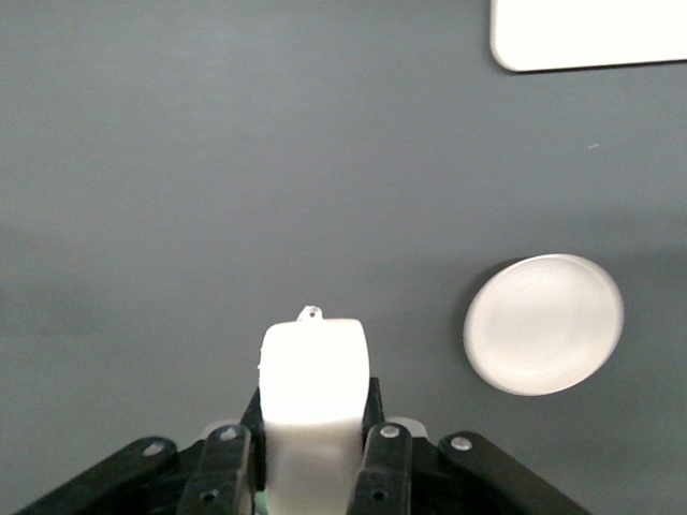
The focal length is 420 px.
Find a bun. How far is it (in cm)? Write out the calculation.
Position in the image: (316, 376)
Edge pixels: (261, 410), (364, 410)
Apparent size = 364 - 261 = 103 px
True size ≈ 3.3 cm
Depth = focal length * true size / apparent size = 420 * 3.3 / 103 = 13.5 cm
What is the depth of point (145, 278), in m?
0.553
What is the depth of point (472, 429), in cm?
61.2
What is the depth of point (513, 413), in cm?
60.4
